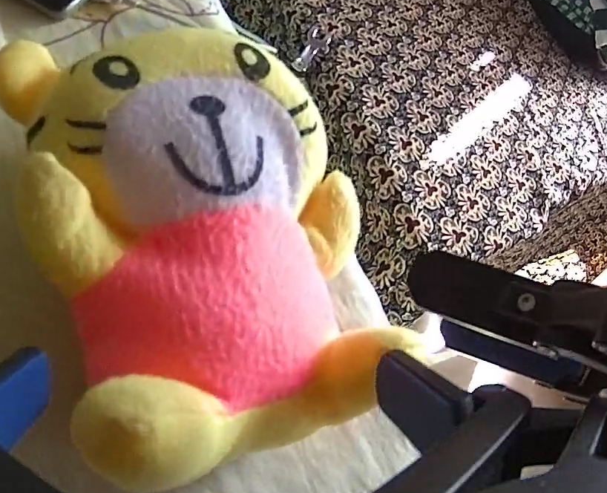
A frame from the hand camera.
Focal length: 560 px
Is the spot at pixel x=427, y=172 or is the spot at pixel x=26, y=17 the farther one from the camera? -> the spot at pixel x=427, y=172
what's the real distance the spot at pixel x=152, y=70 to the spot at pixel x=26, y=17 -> about 0.139 m
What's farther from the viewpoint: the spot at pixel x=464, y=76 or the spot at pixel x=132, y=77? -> the spot at pixel x=464, y=76
